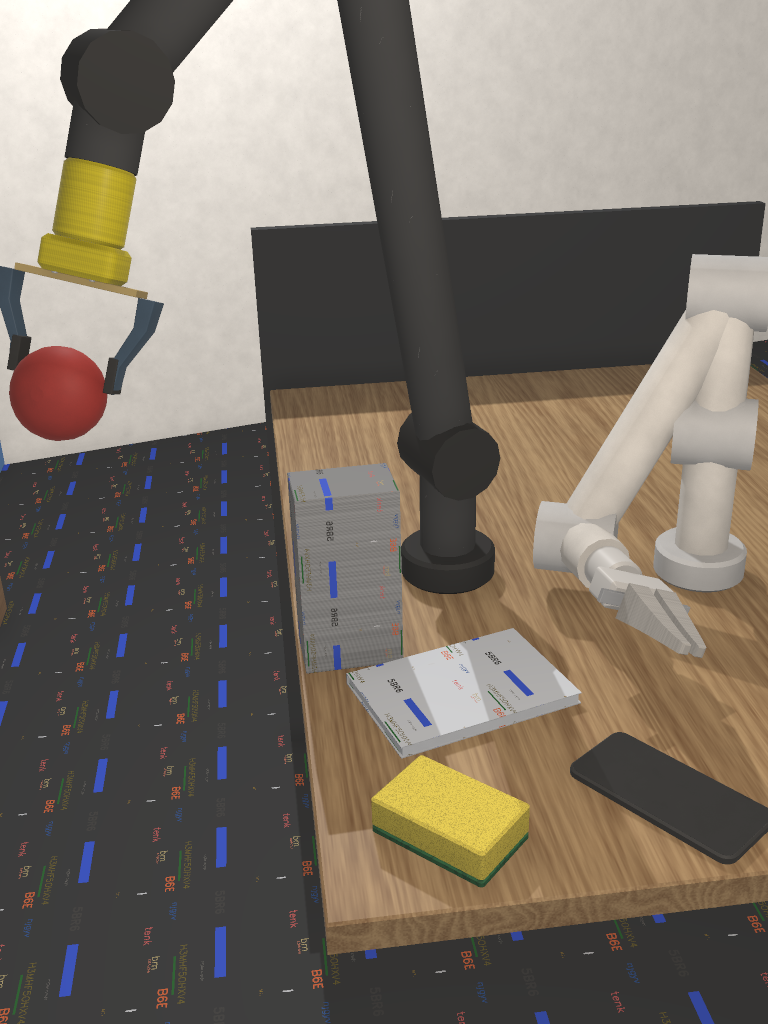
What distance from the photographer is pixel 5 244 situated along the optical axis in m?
3.043

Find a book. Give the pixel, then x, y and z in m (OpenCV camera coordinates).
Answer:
[460, 691], at (0.068, 0.160, 0.962)

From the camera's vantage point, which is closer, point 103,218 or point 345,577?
point 103,218

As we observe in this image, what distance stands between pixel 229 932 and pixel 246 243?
2.220 m

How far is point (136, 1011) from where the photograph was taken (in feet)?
4.945

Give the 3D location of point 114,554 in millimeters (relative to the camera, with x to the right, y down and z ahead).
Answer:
(-683, 108, 2742)

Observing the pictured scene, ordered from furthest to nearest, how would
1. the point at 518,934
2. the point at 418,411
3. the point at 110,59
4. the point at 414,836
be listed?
the point at 518,934
the point at 418,411
the point at 110,59
the point at 414,836

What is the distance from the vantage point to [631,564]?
1.008 metres

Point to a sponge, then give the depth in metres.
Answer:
[451, 820], 0.783 metres

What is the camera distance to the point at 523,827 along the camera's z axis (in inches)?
31.38

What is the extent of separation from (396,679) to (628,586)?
223mm

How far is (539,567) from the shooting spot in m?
1.115

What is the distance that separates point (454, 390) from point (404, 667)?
0.899 ft

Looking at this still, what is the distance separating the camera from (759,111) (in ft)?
12.454

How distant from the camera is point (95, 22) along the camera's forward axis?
290.7 cm

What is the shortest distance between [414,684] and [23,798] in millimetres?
1205

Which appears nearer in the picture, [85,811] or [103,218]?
[103,218]

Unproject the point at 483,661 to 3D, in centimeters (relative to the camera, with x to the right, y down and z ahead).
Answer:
(9.2, 13.9, 100.4)

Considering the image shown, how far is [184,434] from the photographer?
11.383 feet
